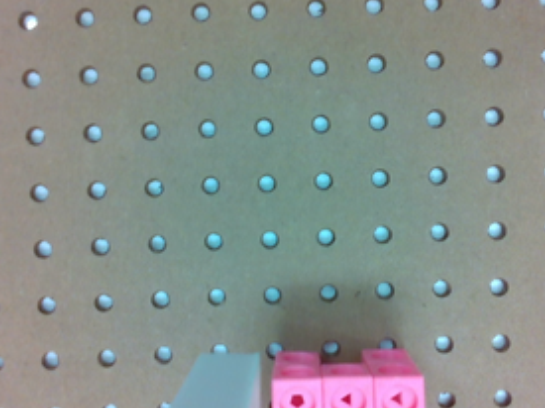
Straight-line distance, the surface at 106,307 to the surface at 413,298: 13.8 centimetres.
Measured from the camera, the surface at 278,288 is 27.2 centimetres away.
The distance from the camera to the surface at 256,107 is 27.0 centimetres.
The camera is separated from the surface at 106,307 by 27.7 centimetres.
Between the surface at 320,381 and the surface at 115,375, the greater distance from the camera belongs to the surface at 115,375.
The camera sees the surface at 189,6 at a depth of 27.0 centimetres.
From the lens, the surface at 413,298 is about 27.0 centimetres away.
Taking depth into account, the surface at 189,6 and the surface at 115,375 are 16.7 centimetres apart.
